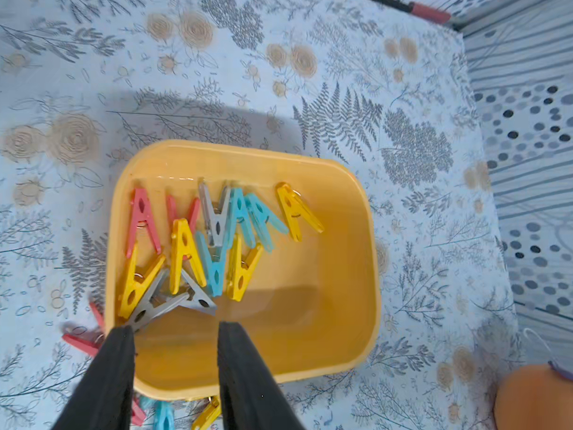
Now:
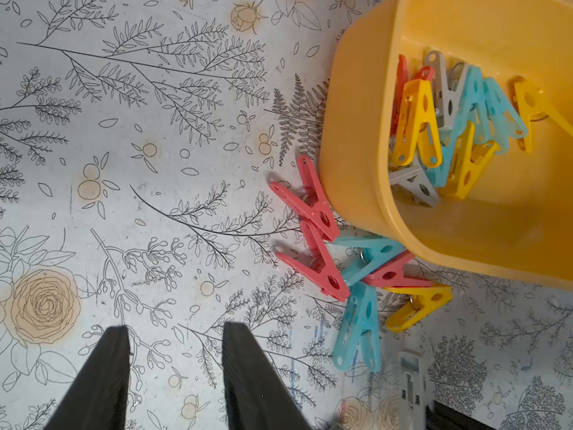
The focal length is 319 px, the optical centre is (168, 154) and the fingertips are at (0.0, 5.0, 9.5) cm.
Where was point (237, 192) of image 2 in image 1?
[33, 350]
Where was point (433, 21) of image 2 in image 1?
[187, 168]
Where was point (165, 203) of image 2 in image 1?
out of view
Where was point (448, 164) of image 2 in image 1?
[222, 275]
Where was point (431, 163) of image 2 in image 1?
[202, 282]
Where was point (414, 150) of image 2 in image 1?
[182, 279]
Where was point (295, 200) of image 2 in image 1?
[82, 348]
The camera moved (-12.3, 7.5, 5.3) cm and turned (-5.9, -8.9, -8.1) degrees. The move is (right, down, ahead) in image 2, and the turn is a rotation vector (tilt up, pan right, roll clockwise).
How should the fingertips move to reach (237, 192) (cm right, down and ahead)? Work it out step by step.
Same point in image 1: (33, 350)
Lens distortion: small
Without the rotation = (33, 350) rotated by (5.9, 8.9, 8.1) degrees = (72, 283)
Shift in x = 72 - 237 = -165 px
Pixels from centre = 72 - 168 = -96 px
Depth = (focal length * move right - pixels from centre * move ahead) / shift = (319 * (-12.3) - (-96) * 5.3) / (-165) = (-3923.7 - (-508.8)) / (-165) = -3414.9 / (-165) = 20.7 cm
Right of the camera ≈ 4.4 cm
Down from the camera ≈ 2.3 cm
Offset = (right, down, depth) - fingertips = (4.4, 2.3, 20.7) - (0.0, 5.0, 9.5) = (4.4, -2.7, 11.2) cm
Between the fingers? no
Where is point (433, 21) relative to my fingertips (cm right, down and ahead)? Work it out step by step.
Same point in image 1: (187, 168)
Lens distortion: small
Without the rotation = (187, 168) rotated by (5.9, 8.9, 8.1) degrees = (238, 141)
Shift in x = 238 - 433 = -195 px
Pixels from centre = 238 - 168 = 70 px
Depth = (focal length * move right - pixels from centre * move ahead) / shift = (319 * (-12.3) - 70 * 5.3) / (-195) = (-3923.7 - 371) / (-195) = -4294.7 / (-195) = 22.0 cm
Right of the camera ≈ 18.3 cm
Down from the camera ≈ -8.7 cm
Offset = (right, down, depth) - fingertips = (18.3, -8.7, 22.0) - (0.0, 5.0, 9.5) = (18.3, -13.7, 12.5) cm
Between the fingers? no
